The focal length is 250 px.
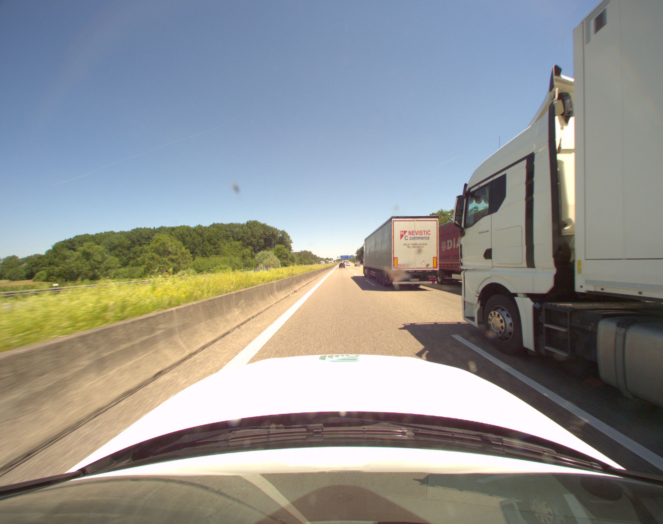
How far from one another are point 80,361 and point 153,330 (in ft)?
3.59

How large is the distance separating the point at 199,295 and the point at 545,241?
6322 millimetres

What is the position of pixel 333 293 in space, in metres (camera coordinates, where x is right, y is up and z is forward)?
(-0.12, -1.74, 13.14)

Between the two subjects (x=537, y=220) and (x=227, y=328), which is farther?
(x=227, y=328)

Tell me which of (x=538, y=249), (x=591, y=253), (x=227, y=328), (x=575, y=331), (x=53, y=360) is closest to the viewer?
(x=53, y=360)

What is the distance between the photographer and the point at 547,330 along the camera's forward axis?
3179mm

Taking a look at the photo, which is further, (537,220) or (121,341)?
(537,220)

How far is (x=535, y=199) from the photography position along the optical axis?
3379mm

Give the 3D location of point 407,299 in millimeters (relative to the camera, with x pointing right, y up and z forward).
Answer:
(3047, -1669, 10611)

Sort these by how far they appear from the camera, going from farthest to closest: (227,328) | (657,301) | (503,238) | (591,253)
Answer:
(227,328)
(503,238)
(591,253)
(657,301)

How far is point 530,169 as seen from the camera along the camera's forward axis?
139 inches

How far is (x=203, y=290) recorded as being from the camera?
638 centimetres

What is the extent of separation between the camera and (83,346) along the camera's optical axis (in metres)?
2.66

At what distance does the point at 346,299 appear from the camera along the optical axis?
1101 centimetres

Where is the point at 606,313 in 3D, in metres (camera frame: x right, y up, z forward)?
(2.81, -0.55, 2.58)

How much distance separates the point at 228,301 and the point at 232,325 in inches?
23.0

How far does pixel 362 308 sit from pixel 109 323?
6.77m

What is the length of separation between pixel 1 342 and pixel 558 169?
6339mm

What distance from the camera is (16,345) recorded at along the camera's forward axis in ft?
8.05

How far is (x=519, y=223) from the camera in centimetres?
366

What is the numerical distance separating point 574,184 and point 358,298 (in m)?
8.89

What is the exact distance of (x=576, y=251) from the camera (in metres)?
2.80

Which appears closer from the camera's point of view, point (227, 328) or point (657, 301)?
point (657, 301)
